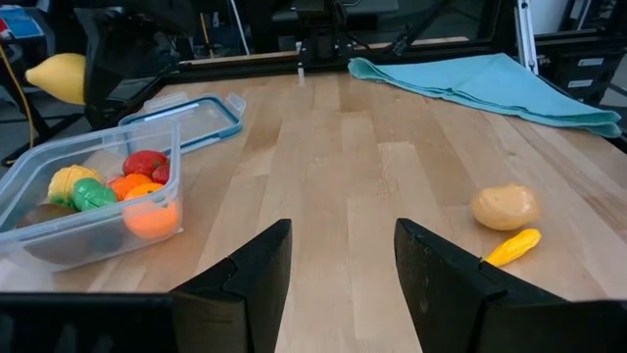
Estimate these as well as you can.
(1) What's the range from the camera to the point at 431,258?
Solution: Somewhere near 77 millimeters.
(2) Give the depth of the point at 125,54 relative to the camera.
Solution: Close to 277 millimeters.
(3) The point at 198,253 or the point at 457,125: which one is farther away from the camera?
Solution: The point at 457,125, I'd say.
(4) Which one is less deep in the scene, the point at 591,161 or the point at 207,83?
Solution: The point at 591,161, I think.
